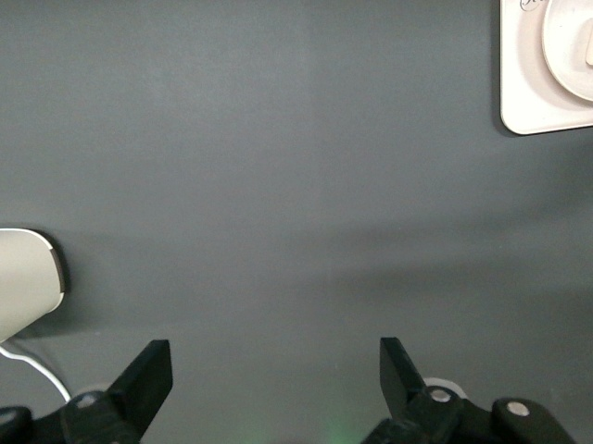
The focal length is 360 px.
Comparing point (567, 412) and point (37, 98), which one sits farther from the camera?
point (567, 412)

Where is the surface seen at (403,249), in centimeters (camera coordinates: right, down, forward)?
(15.7, 3.5, 54.3)

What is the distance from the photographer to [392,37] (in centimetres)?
47.6

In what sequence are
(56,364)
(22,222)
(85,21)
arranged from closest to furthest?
1. (85,21)
2. (22,222)
3. (56,364)

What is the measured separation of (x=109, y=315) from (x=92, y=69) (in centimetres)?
36.8

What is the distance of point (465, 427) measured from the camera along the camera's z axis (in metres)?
0.098

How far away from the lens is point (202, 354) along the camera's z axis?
1.921ft

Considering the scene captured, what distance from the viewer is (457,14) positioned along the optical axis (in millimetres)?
470

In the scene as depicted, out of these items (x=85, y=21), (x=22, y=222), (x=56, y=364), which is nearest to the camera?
(x=85, y=21)

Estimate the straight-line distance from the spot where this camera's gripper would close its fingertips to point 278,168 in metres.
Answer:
0.381

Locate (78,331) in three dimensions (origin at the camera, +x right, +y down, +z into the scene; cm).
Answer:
(-35.8, 17.1, 57.7)

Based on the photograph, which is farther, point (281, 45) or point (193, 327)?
point (193, 327)

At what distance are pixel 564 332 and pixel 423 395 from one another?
618 mm

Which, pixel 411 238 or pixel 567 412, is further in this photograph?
pixel 567 412

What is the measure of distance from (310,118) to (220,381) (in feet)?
1.465

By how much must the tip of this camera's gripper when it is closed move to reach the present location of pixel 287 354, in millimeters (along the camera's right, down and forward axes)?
(-9, 148, 420)

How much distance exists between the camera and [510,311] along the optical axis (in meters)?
0.564

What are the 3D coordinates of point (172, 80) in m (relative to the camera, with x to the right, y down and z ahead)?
(-0.173, -0.200, 0.489)

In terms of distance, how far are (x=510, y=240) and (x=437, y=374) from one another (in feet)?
0.810

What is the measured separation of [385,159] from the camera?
0.513 metres

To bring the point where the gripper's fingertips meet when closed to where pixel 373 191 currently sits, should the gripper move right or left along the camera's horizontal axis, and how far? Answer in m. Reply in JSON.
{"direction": "right", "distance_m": 0.119}

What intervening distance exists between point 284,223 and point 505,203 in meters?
0.327

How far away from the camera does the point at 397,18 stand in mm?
471

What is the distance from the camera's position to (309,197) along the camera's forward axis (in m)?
0.526

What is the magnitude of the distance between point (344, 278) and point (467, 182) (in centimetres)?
23.0

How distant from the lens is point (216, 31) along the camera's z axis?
0.475 m

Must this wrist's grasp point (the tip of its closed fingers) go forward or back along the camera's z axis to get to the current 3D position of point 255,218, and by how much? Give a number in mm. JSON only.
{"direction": "forward", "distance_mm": 369}
